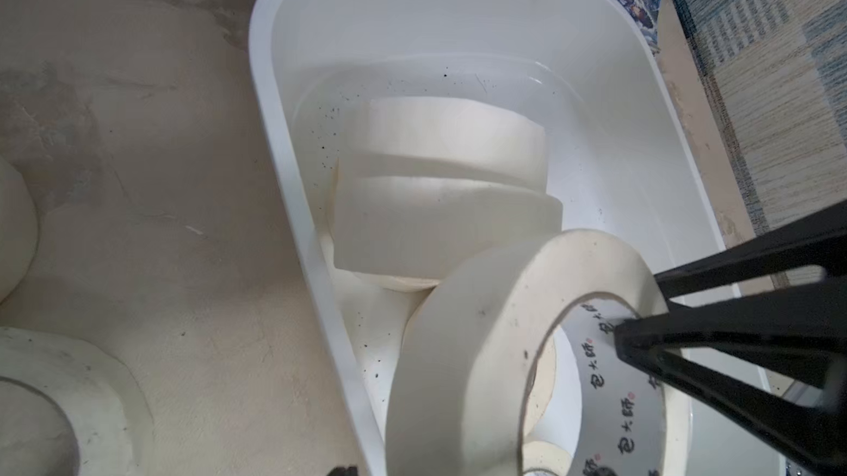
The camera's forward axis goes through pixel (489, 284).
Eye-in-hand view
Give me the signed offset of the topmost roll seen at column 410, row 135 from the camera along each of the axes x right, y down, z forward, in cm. [-2.9, -5.9, 16.0]
